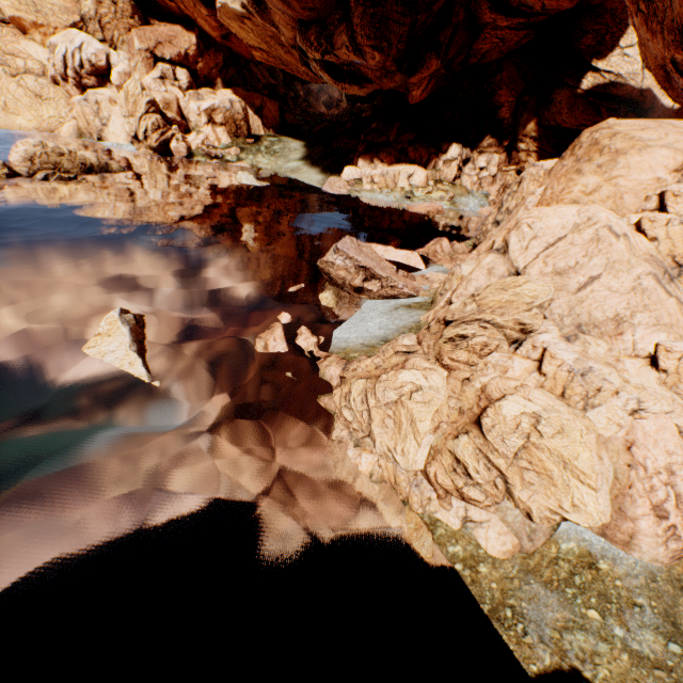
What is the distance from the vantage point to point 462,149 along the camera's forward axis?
43.5 metres

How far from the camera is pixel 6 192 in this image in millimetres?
24109

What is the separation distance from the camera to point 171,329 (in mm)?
12406

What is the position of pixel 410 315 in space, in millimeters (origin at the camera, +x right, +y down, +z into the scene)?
(2880, -1094, 14289)

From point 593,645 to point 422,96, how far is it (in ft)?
160

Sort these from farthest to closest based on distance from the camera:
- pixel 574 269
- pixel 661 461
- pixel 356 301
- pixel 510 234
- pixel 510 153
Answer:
pixel 510 153 > pixel 356 301 > pixel 510 234 > pixel 574 269 > pixel 661 461

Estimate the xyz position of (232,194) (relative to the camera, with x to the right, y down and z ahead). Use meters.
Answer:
(-10.43, -13.99, 32.56)

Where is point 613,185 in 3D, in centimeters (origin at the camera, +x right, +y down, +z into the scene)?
(839, -483, 1055)

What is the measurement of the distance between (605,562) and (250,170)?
172ft

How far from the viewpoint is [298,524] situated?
7.00 metres

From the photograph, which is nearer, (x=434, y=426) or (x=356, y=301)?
(x=434, y=426)

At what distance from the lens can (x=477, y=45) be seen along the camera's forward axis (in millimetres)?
38062

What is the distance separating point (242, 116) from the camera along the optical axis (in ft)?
179

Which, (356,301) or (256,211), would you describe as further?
(256,211)

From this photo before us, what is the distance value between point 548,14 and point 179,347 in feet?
155

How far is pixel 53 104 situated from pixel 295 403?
2958 inches

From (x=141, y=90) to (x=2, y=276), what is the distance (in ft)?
145

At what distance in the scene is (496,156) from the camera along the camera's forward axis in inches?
1683

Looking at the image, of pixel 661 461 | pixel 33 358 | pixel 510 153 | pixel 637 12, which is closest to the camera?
pixel 661 461

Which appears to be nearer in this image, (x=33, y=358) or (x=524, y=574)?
(x=524, y=574)

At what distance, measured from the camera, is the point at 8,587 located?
5.59 m

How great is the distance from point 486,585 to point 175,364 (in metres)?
9.87

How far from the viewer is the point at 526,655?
5.67m
